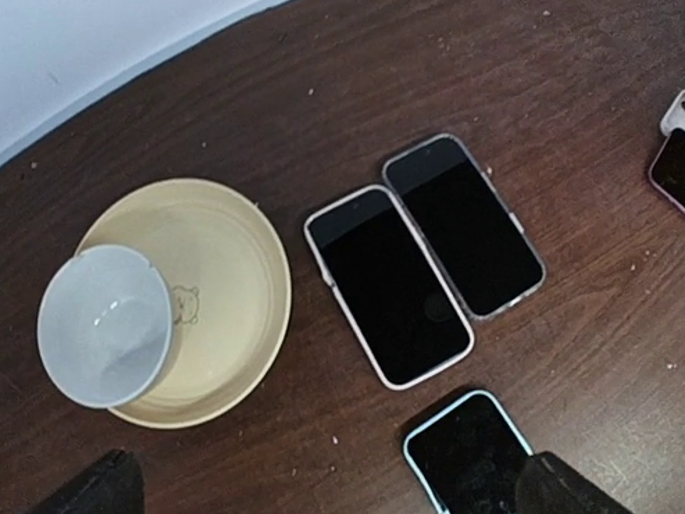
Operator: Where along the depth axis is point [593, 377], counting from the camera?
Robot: 323 mm
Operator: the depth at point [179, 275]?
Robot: 367 mm
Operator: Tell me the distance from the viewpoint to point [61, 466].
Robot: 329 mm
